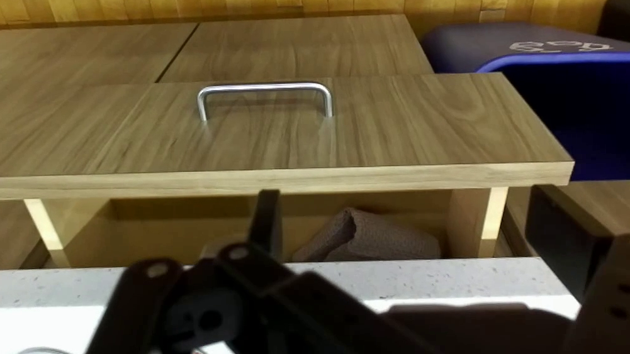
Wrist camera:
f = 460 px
**Question:** What's the z-distance of the point at (348, 62) from the camera? No need to be exact.
**Answer:** Looks like 74 centimetres.

**Question:** the point at (178, 200) further from lens than the point at (615, 69)
**Answer:** no

**Question:** The cloth seen at (374, 239) — depth? No need to be exact.
**Answer:** It's about 46 centimetres away.

**Question:** The point at (340, 232) or the point at (292, 42): which one is farther away from the camera?
**Answer:** The point at (292, 42) is deeper.

**Question:** When you look at this picture and think about how far things are from the camera, which would you say is nearer, the point at (245, 84) or the point at (567, 305)?
**Answer:** Looks like the point at (567, 305).

**Question:** How far would I have to move to get from the cloth seen at (374, 239) to the point at (348, 62) in a straight line? No need to be exact.
**Answer:** ~38 centimetres

